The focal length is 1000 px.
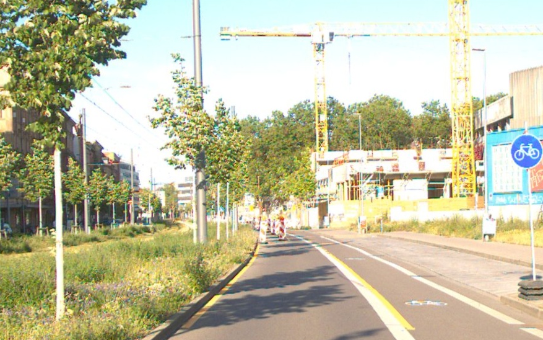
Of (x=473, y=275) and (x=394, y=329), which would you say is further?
(x=473, y=275)

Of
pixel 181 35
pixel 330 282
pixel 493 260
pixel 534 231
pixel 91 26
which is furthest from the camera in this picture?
pixel 534 231

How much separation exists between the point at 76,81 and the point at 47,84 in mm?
373

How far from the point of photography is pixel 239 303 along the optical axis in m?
17.5

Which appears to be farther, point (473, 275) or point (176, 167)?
point (176, 167)

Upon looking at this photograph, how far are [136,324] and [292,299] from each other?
614cm

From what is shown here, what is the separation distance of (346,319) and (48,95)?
5263 millimetres

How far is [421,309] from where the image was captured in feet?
54.2

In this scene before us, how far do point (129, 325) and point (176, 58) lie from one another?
20.0 meters

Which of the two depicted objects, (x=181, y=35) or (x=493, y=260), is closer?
(x=493, y=260)

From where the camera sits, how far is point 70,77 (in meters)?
13.5

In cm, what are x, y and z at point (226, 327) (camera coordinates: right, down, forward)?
(-62, 206, 1378)

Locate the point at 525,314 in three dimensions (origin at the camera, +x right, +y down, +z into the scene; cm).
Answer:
(407, 219, 1568)

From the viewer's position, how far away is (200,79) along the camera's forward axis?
35118mm

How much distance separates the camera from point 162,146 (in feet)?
105

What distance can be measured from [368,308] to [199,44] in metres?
19.9

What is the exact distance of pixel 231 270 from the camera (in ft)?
83.8

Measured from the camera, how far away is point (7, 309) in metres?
13.2

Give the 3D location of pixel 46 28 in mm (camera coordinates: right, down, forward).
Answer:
(-2944, -1769, 13479)

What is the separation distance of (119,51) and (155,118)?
17821 mm

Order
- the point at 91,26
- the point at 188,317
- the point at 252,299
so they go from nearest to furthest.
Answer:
the point at 91,26 < the point at 188,317 < the point at 252,299

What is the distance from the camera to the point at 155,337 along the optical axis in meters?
11.9

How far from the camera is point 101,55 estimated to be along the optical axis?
13920mm
